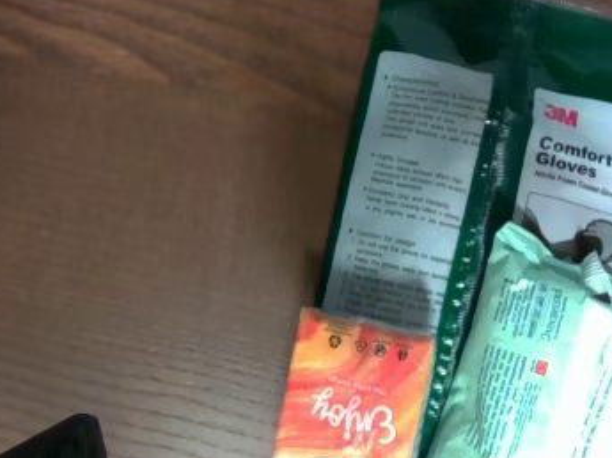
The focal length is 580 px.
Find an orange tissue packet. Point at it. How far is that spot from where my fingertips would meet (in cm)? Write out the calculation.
Where the fingertips would meet: at (355, 450), depth ≈ 9.5 cm
Orange tissue packet: at (353, 403), depth ≈ 20.2 cm
Ahead = object depth − fingertip depth = 20.2 − 9.5 = 10.7 cm
Right of the fingertips ≈ -0.1 cm
Down from the fingertips ≈ 2.1 cm
Distance = √(ahead² + right² + down²) = √(10.7² + (-0.1)² + 2.1²) = 10.9 cm
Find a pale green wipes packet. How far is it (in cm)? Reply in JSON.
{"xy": [566, 341], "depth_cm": 21.1}
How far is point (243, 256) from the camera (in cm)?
24.5
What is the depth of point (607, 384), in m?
0.213
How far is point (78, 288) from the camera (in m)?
0.241
